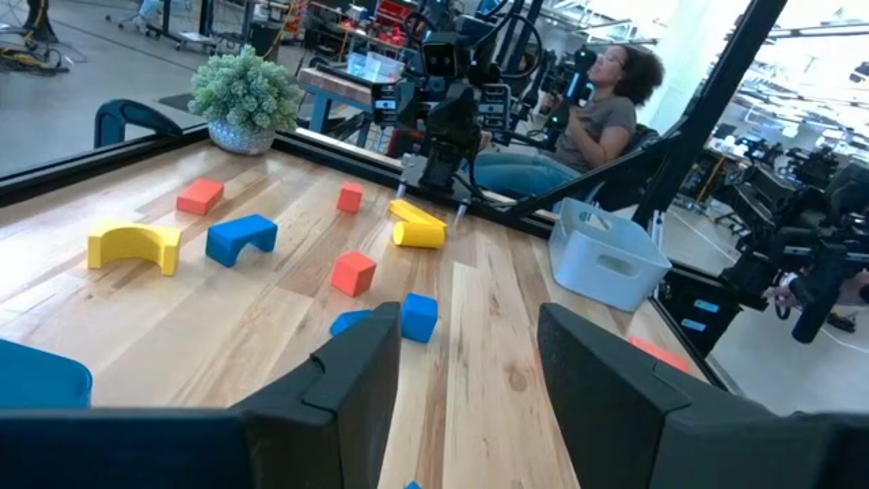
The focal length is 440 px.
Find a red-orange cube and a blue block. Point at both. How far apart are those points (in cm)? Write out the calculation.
Red-orange cube: pixel (355, 265), depth ~ 42.6 cm
Blue block: pixel (251, 230), depth ~ 41.8 cm
Gap across the image ~ 10.3 cm
Depth gap = 42.6 - 41.8 = 0.8 cm
Straight-line distance = sqrt(gap across the image**2 + depth gap**2) = sqrt(10.3**2 + 0.8**2) = 10.3 cm
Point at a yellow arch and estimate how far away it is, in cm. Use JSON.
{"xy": [118, 239], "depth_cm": 35.9}
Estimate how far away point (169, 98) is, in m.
3.341
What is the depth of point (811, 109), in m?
3.647
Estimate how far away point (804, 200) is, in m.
0.741
